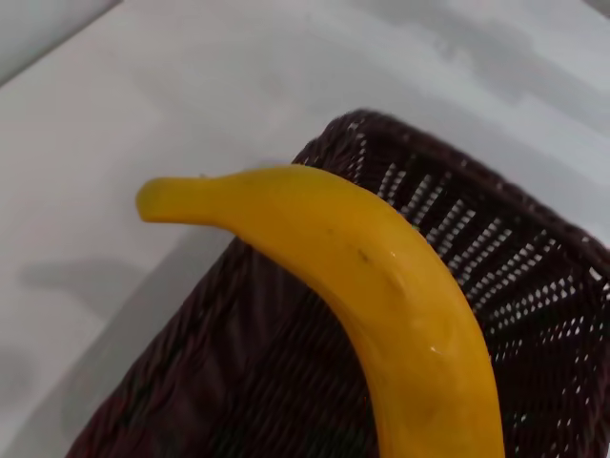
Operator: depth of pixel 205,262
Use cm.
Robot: About 33.8 cm.
